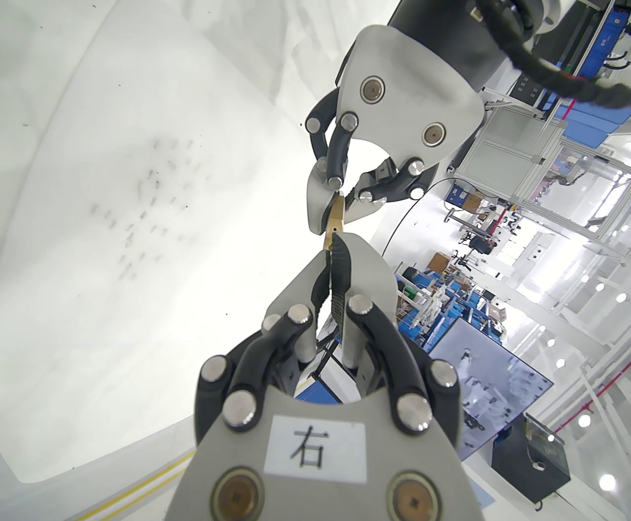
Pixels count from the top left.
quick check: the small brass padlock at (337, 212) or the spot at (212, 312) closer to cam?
the small brass padlock at (337, 212)

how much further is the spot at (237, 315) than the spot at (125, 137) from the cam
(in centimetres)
21.4 cm

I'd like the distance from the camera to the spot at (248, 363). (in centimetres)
6.9 cm

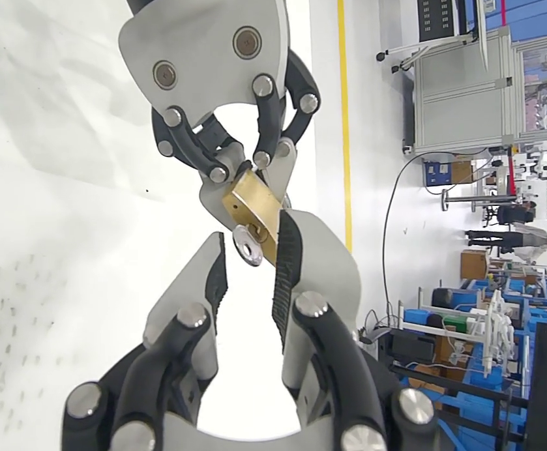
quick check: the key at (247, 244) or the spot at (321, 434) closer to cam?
the spot at (321, 434)

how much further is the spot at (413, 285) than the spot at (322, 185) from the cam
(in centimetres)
143.6 cm

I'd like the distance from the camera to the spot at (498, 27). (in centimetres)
270.7 cm

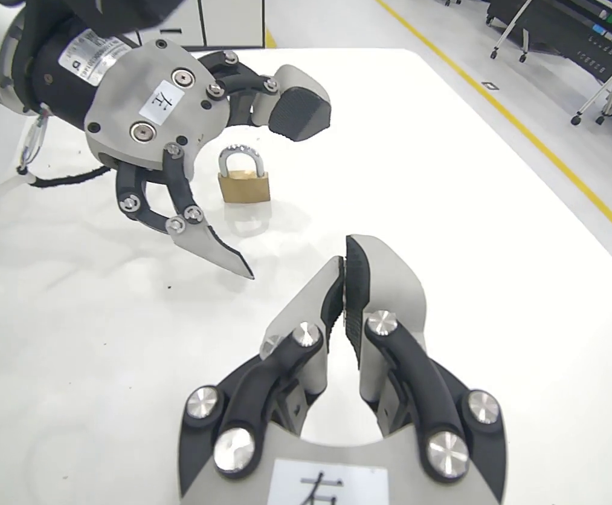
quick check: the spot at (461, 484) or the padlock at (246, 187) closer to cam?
the spot at (461, 484)

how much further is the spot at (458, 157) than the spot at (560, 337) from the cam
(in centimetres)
12.8 cm

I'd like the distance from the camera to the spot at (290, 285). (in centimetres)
24.4 cm

